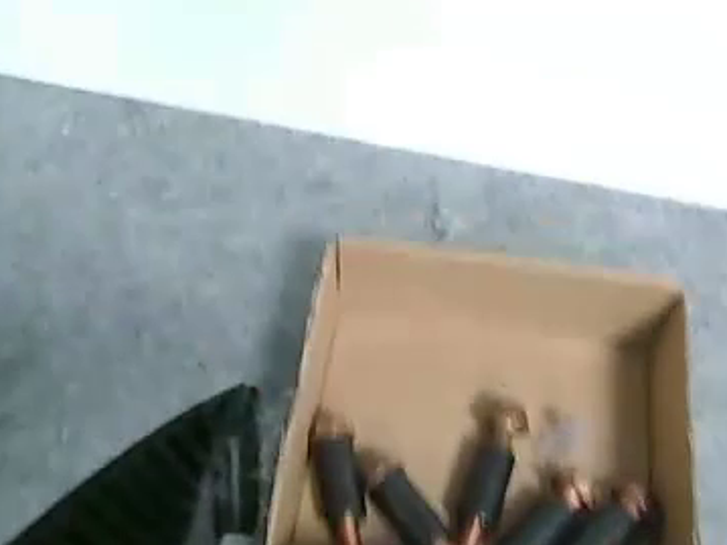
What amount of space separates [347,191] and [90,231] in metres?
0.137

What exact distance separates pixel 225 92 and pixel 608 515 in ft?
0.974

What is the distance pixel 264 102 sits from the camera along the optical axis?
508 millimetres

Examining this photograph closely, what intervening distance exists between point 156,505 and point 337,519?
0.954 feet

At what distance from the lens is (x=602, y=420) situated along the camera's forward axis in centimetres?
41.8

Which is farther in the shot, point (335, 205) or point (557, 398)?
point (335, 205)

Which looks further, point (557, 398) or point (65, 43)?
point (65, 43)

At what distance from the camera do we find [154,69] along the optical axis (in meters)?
0.508

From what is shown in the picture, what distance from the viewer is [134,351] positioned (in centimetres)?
43.5

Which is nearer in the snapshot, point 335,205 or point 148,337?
point 148,337

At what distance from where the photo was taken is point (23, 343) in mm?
437

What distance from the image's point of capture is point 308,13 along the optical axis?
449 mm

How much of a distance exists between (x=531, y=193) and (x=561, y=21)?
103mm

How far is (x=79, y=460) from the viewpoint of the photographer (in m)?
0.405

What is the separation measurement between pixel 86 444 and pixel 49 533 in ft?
1.089

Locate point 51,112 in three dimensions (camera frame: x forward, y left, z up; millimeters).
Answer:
(519, 180, 92)

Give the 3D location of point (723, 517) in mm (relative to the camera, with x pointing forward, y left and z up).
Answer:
(395, -152, -103)

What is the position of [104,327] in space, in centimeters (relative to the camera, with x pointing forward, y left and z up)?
(44.3, 12.6, -2.7)

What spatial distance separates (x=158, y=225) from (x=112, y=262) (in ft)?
0.103

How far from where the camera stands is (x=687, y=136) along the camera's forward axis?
457 mm

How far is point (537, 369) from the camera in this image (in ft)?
1.418
